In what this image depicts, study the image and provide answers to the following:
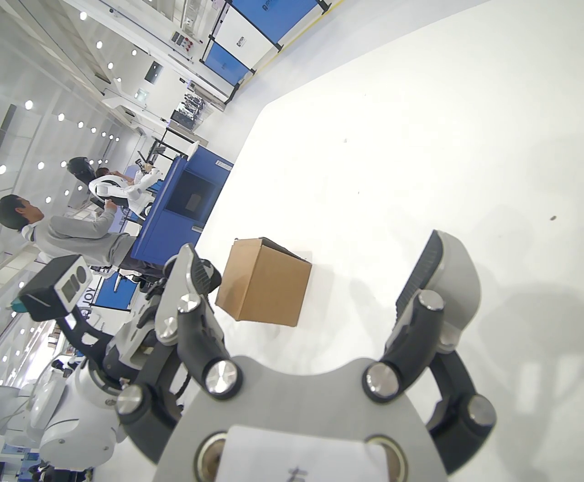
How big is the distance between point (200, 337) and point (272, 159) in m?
0.481

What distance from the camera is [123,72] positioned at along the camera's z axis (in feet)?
14.398

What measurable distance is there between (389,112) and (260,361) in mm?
373

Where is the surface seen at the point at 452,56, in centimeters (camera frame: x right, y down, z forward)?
(17.0, -19.8, 24.2)

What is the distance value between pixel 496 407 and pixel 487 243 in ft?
0.351

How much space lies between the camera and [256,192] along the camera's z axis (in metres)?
0.506

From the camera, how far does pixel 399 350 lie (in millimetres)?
68

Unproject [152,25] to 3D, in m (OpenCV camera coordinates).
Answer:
(-2.902, -3.861, 3.739)

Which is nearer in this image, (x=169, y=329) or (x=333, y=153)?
(x=169, y=329)

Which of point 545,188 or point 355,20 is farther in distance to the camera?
point 355,20

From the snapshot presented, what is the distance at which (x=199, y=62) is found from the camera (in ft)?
14.427

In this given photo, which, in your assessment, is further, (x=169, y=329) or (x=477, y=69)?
(x=477, y=69)

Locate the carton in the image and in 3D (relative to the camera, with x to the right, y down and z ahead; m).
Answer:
(267, 283), at (-0.039, 0.061, 0.241)

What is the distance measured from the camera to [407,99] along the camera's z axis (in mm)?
270

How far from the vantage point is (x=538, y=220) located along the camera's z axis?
0.143 meters

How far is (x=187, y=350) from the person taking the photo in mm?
67

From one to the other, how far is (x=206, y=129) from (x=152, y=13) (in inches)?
89.52

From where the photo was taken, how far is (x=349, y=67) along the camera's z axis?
40.1 cm
